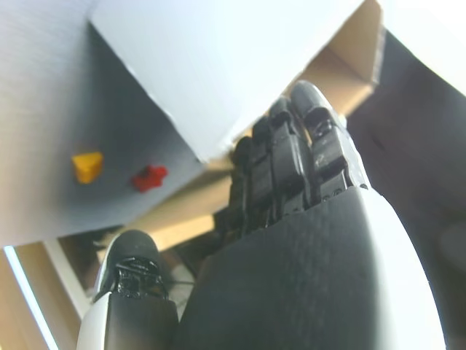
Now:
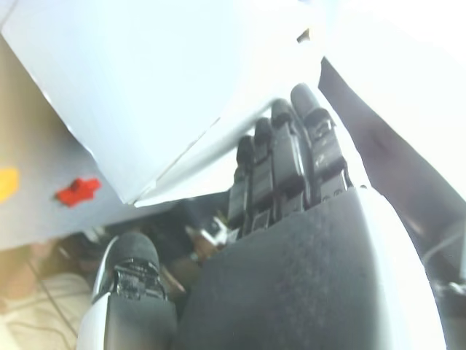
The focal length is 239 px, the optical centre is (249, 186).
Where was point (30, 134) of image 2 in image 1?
[113, 119]
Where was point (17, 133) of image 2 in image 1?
[104, 118]
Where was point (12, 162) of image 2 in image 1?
[99, 146]
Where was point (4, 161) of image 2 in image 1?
[92, 144]
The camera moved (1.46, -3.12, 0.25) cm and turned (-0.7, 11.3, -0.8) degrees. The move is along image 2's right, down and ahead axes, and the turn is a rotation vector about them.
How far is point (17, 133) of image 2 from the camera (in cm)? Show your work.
In image 1: (104, 118)
Lens distortion: small
Without the rotation = (104, 118) rotated by (0.7, -11.3, 0.8) degrees = (30, 101)
Parallax in y = 101 - 133 = -32 px
Pixels from centre = 101 - 186 = -85 px
Depth = (focal length * move down - pixels from centre * move ahead) / parallax = (239 * (-3.12) - (-85) * 0.25) / (-32) = (-745.68 - (-21.25)) / (-32) = -724.43 / (-32) = 22.6 cm
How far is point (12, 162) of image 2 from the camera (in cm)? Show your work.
In image 1: (99, 146)
Lens distortion: small
Without the rotation = (99, 146) rotated by (0.7, -11.3, 0.8) degrees = (23, 133)
Parallax in y = 133 - 162 = -29 px
Pixels from centre = 133 - 186 = -53 px
Depth = (focal length * move down - pixels from centre * move ahead) / parallax = (239 * (-3.12) - (-53) * 0.25) / (-29) = (-745.68 - (-13.25)) / (-29) = -732.43 / (-29) = 25.3 cm
